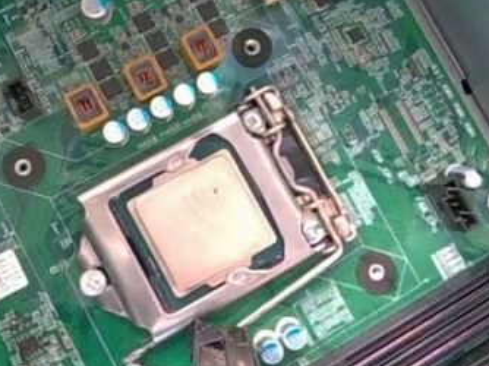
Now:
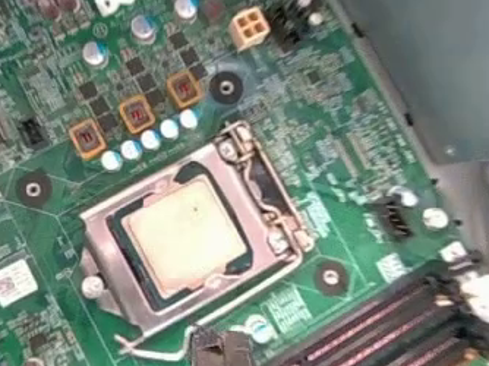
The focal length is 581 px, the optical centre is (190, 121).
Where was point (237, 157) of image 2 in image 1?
[265, 129]
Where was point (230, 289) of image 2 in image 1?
[258, 286]
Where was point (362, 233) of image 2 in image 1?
[413, 220]
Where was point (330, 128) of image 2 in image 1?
[374, 95]
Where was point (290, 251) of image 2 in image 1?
[328, 240]
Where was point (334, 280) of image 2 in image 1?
[380, 275]
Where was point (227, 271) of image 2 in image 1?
[254, 265]
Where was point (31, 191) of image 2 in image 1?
[20, 168]
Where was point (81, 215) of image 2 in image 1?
[79, 198]
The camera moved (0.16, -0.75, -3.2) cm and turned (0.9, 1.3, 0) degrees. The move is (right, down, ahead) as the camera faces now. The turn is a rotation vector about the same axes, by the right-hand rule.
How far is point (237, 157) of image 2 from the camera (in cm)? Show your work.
In image 1: (265, 129)
Lens distortion: small
Corrected for the turn = (265, 129) rotated by (-0.9, -1.3, 0) degrees = (252, 138)
Parallax in y = 138 - 157 = -19 px
Pixels from centre = 138 - 121 = 17 px
Depth = (focal length × move down - pixels from centre × move ahead) / parallax = (581 × (-0.75) - 17 × (-3.2)) / (-19) = (-435.75 - (-54.4)) / (-19) = -381.35 / (-19) = 20.1 cm
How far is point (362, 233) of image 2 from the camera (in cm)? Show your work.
In image 1: (413, 220)
Lens distortion: small
Corrected for the turn = (413, 220) rotated by (-0.9, -1.3, 0) degrees = (399, 229)
Parallax in x = 399 - 362 = 37 px
Pixels from centre = 399 - 190 = 209 px
Depth = (focal length × move right - pixels from centre × move ahead) / parallax = (581 × 0.16 - 209 × (-3.2)) / 37 = (92.96 - (-668.8)) / 37 = 761.76 / 37 = 20.6 cm
